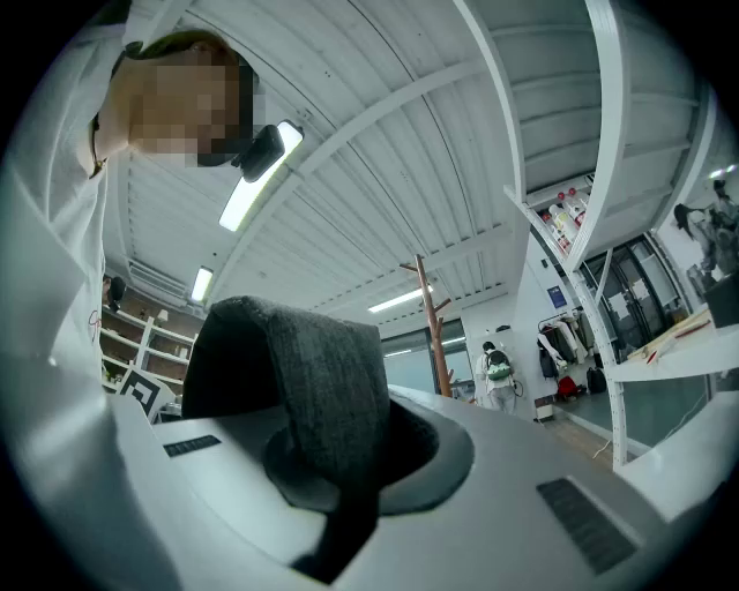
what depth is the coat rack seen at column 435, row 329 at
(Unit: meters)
0.62 m.
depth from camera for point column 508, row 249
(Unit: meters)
2.43 m.
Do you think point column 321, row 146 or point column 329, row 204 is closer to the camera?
Point column 321, row 146.
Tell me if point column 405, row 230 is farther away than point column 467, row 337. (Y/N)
N.
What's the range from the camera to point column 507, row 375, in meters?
1.87 m.
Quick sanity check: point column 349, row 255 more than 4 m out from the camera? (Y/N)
N.
